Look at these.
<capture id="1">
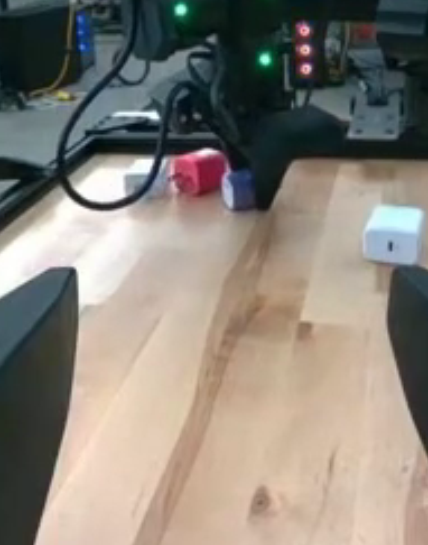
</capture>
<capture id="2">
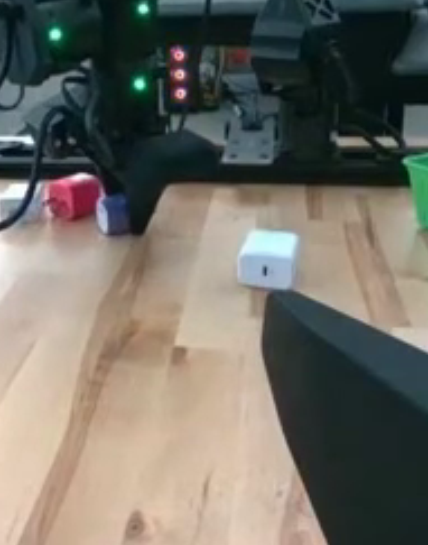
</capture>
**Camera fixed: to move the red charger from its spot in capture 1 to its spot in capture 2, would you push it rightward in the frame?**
no

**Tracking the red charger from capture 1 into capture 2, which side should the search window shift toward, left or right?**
left

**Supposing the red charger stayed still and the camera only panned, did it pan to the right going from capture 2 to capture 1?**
no

